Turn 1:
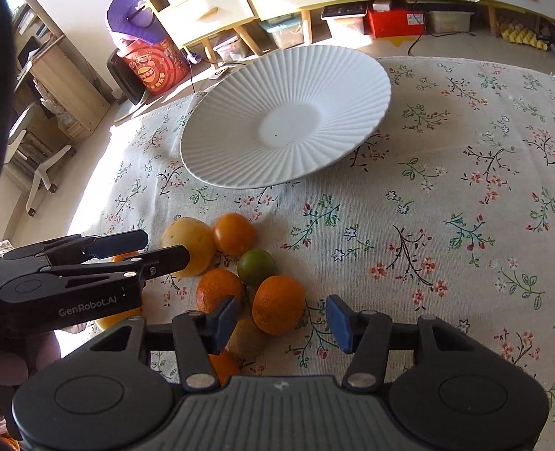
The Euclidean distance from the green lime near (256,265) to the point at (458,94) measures 0.271 m.
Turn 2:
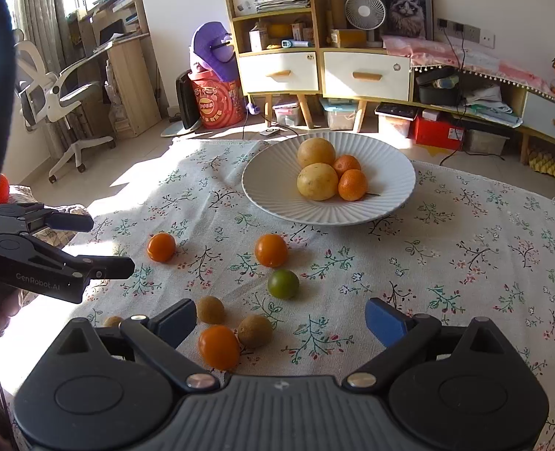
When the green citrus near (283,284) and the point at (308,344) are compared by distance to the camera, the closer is the point at (308,344).
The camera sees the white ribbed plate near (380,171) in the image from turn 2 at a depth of 0.331 m.
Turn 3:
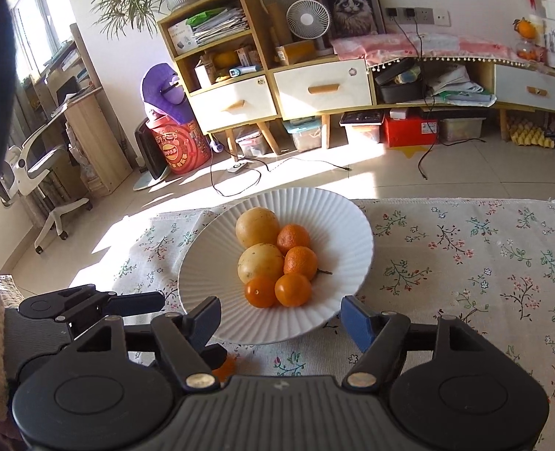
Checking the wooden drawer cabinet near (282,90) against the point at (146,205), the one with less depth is the wooden drawer cabinet near (282,90).
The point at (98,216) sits 1.419 m from the camera.
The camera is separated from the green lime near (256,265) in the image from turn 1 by 0.187 m.
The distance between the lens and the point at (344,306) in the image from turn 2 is 0.219 m.
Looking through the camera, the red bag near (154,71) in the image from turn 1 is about 1.110 m away.
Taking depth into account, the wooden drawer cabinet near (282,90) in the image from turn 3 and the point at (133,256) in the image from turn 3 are 0.881 m apart.
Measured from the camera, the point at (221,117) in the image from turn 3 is 1.132 m away.
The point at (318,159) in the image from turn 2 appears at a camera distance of 0.340 m.
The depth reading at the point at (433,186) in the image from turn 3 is 0.811 m.
